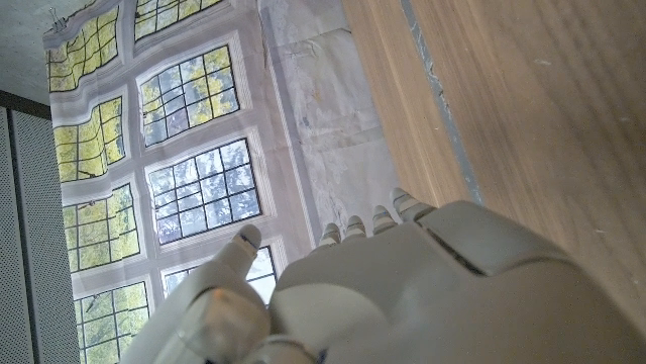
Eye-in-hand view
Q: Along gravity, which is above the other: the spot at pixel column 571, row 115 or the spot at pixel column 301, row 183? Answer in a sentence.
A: Of the spot at pixel column 571, row 115 and the spot at pixel column 301, row 183, the spot at pixel column 301, row 183 is higher.
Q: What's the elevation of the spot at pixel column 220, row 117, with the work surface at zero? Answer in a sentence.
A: Measured up from the work surface, the spot at pixel column 220, row 117 is at 0.351 m.
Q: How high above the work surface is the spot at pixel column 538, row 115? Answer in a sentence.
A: Measured up from the work surface, the spot at pixel column 538, row 115 is at 0.000 m.
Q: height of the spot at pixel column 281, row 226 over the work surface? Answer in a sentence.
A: Relative to the work surface, the height of the spot at pixel column 281, row 226 is 0.269 m.
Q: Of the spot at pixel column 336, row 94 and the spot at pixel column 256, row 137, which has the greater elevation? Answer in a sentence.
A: The one that's higher is the spot at pixel column 256, row 137.
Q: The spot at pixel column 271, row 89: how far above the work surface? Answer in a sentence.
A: Relative to the work surface, the height of the spot at pixel column 271, row 89 is 0.215 m.
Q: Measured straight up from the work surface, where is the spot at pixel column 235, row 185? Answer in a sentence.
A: Relative to the work surface, the height of the spot at pixel column 235, row 185 is 0.350 m.
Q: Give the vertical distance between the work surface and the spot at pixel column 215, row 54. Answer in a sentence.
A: Relative to the work surface, the height of the spot at pixel column 215, row 54 is 0.330 m.
